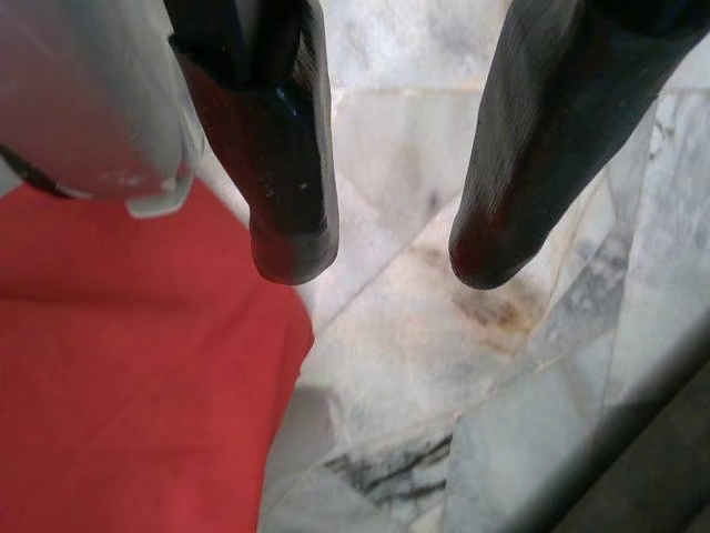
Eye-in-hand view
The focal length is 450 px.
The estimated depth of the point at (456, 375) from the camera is 71.0 centimeters.
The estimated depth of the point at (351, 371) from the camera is 69.3 centimeters.
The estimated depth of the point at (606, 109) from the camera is 5.5 centimeters.
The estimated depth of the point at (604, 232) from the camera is 74.5 centimeters.
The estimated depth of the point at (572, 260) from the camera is 74.1 centimeters.
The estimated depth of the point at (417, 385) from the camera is 69.9 centimeters.
